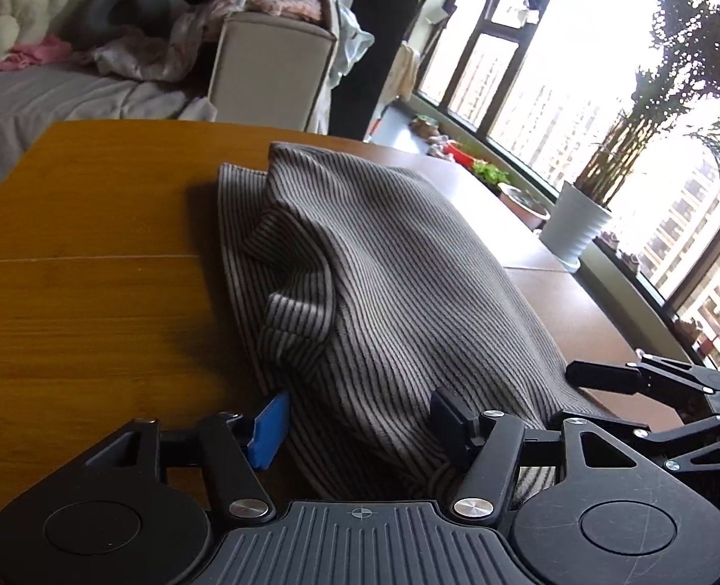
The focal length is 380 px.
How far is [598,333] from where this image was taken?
33.3 centimetres

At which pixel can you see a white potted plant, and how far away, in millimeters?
(576, 224), 1608 millimeters

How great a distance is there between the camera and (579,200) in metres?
1.555

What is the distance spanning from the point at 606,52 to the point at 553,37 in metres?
0.486

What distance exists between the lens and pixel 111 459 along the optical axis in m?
0.071

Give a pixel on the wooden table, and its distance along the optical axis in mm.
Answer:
[78,300], 164 mm

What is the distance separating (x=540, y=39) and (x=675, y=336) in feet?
7.314

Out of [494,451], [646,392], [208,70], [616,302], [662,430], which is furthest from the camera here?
[616,302]

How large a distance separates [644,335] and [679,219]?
2.077 feet

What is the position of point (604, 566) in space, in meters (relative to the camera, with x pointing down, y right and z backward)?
(0.042, 0.038, -0.038)

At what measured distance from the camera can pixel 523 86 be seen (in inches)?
93.88

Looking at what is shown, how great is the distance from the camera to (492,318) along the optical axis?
206mm

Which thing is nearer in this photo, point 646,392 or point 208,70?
point 646,392

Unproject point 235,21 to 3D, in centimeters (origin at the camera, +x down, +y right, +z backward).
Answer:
(-53.6, -24.2, -58.3)

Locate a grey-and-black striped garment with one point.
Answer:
(385,275)

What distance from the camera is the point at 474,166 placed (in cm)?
235.1

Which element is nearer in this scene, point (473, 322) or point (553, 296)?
point (473, 322)

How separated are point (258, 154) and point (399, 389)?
0.300m

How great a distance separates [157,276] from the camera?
198mm

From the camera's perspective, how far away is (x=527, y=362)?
0.606 ft
